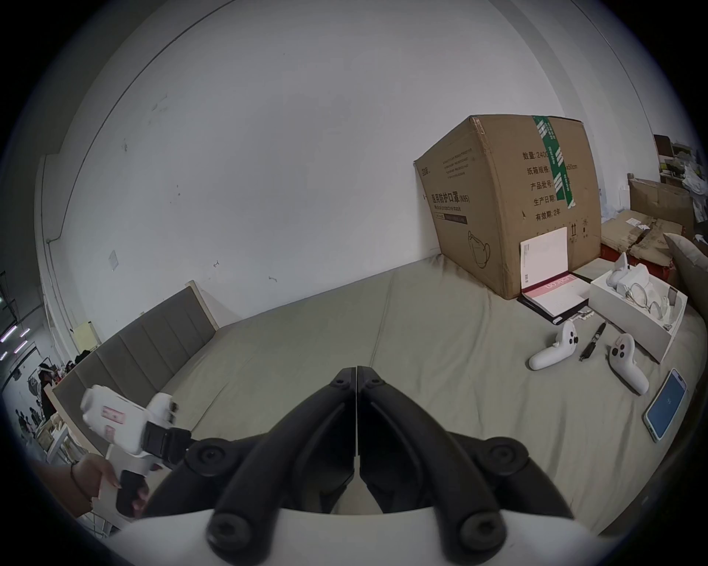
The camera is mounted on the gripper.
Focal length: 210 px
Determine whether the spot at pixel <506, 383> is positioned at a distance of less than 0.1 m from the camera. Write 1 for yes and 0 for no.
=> 0
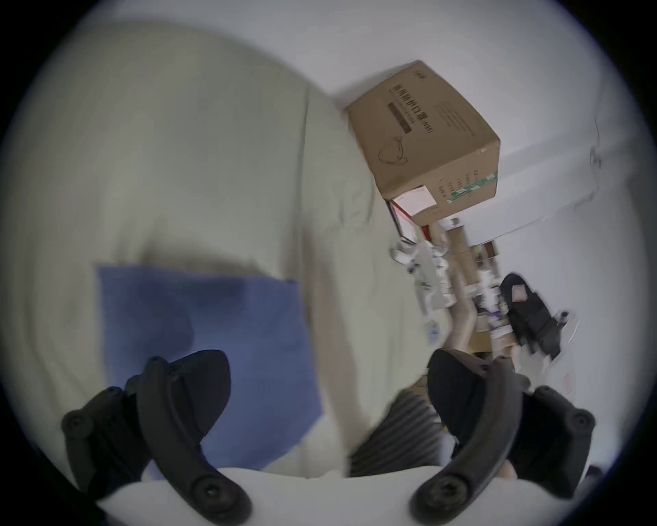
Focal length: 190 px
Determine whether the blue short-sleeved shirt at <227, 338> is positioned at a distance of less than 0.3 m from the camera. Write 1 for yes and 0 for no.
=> 1
